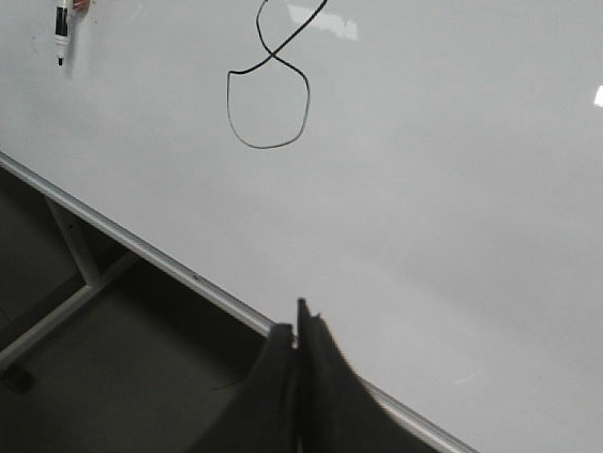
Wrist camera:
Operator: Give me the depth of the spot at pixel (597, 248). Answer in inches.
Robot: 14 inches
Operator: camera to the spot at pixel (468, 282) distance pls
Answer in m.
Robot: 0.39 metres
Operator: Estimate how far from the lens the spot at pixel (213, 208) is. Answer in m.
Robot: 0.52 metres
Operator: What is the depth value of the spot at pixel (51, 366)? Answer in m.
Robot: 1.24 metres
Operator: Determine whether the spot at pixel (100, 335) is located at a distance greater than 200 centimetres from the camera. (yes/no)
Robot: No
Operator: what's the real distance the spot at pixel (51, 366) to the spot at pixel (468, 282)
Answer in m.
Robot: 1.14 metres
